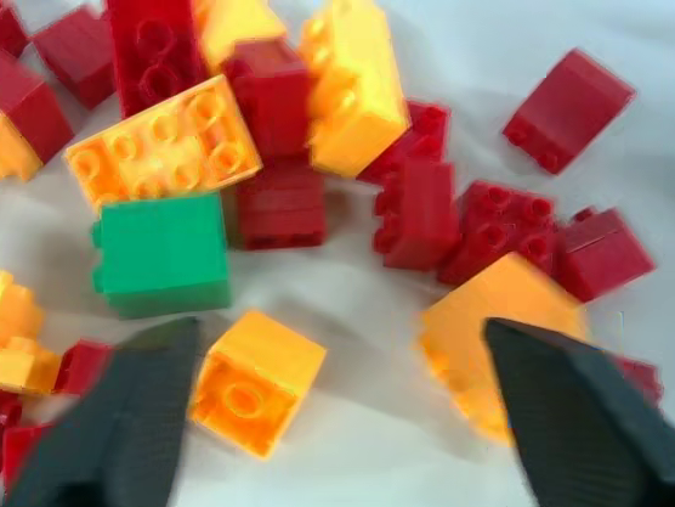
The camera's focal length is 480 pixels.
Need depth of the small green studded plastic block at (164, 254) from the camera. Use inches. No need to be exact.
Estimated at 5 inches.
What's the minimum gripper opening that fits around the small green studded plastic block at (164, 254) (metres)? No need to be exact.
Best guess: 0.04 metres.
